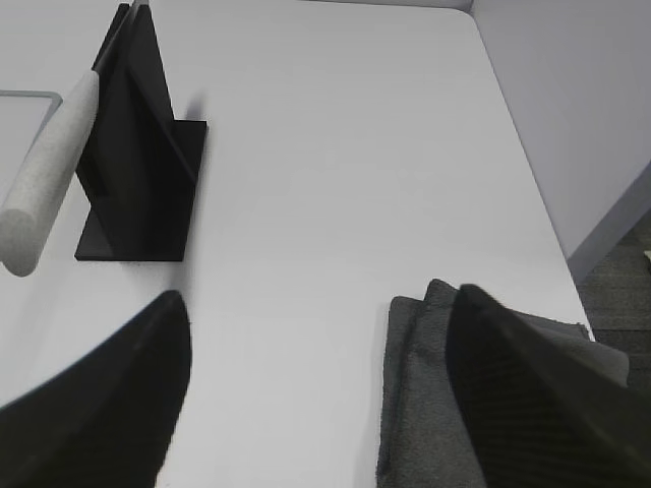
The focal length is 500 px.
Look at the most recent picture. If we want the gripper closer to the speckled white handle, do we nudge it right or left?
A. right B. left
B

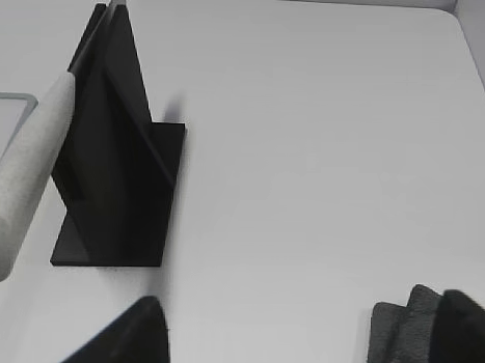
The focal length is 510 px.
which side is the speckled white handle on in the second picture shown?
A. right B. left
B

